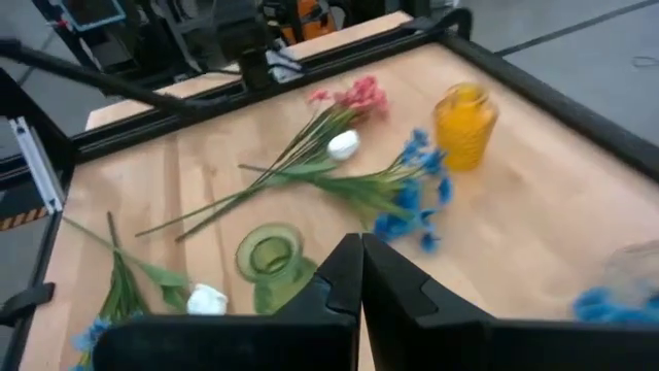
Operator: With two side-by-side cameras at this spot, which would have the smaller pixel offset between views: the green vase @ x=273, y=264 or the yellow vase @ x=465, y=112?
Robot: the yellow vase
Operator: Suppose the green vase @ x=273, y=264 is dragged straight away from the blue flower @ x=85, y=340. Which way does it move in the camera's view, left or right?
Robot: right
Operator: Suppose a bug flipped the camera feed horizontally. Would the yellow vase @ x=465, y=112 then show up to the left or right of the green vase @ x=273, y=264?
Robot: left
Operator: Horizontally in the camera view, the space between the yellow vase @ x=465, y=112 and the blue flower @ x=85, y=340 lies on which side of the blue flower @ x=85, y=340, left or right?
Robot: right
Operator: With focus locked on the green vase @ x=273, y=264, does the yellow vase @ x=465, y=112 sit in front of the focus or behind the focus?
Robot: behind the focus
